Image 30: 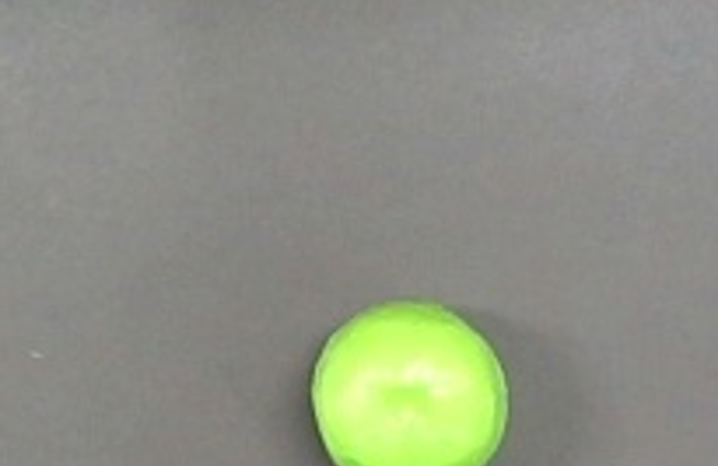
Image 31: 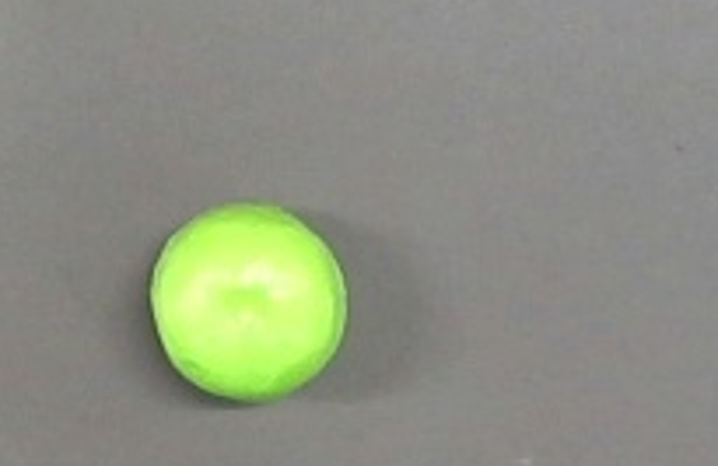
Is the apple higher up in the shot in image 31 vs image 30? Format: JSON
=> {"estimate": "yes"}
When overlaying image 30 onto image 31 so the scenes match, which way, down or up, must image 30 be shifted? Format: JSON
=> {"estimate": "up"}
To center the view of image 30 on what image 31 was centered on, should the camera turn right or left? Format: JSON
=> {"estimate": "right"}
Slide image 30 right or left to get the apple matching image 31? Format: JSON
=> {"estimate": "left"}
